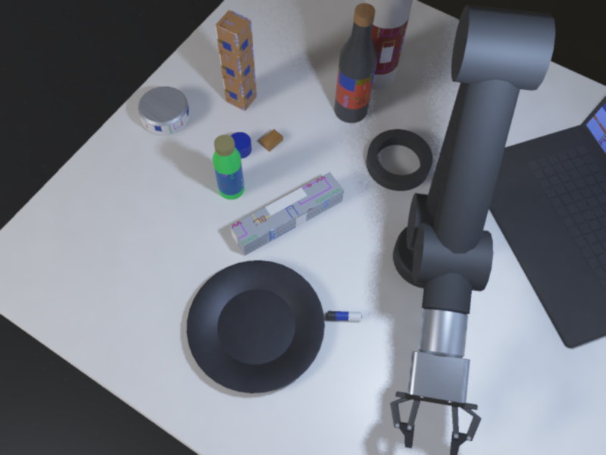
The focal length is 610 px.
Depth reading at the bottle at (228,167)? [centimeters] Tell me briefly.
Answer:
About 92.0 centimeters from the camera.
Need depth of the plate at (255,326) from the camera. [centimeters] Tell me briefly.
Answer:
Depth: 90.4 centimeters.
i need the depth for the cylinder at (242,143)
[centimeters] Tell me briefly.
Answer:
The camera is 102.4 centimeters from the cylinder at (242,143).
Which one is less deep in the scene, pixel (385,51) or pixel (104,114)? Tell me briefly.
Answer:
Pixel (385,51) is nearer.
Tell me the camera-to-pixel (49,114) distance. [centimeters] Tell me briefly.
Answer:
I'd say 220.8 centimeters.
